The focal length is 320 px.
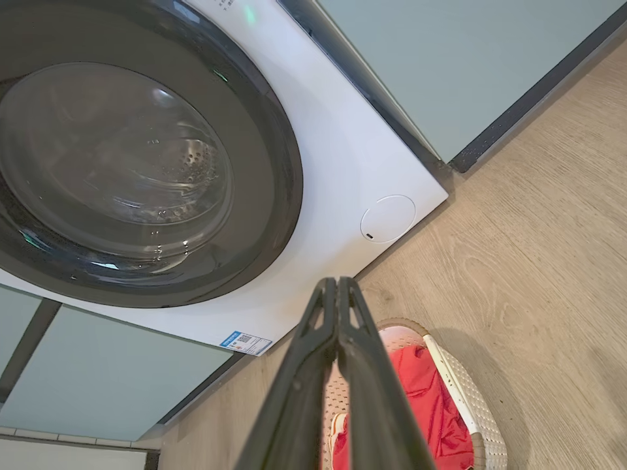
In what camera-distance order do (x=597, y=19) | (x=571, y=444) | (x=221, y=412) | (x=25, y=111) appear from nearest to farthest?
(x=571, y=444) < (x=25, y=111) < (x=597, y=19) < (x=221, y=412)

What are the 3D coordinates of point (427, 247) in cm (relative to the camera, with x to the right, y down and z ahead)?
(23.0, 2.5, 63.8)

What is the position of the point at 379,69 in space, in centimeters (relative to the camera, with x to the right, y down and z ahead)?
(9.7, -24.2, 46.2)

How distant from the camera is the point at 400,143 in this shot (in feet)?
1.735

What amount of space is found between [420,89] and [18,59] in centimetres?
51.8

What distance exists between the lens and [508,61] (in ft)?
1.599

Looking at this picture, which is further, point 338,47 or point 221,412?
point 221,412

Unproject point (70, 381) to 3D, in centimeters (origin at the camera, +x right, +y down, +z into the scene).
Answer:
(-57.1, 34.6, 77.7)

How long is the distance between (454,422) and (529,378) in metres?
0.118

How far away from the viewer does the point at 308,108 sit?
18.22 inches

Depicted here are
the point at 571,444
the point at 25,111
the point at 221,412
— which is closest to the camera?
the point at 571,444

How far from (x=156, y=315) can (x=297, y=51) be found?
1.836ft

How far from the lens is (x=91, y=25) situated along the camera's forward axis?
349 mm

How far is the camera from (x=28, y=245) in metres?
0.504

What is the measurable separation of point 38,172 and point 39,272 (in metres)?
0.165

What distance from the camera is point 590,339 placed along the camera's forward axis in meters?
0.382

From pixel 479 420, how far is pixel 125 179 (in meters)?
0.566

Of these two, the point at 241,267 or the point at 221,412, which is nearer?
the point at 241,267

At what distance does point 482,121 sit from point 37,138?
67.9 centimetres

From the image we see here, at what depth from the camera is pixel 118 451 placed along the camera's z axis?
103.1 centimetres

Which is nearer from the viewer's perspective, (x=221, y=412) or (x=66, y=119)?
(x=66, y=119)

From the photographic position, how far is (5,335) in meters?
0.642

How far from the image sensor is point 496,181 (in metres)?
0.594
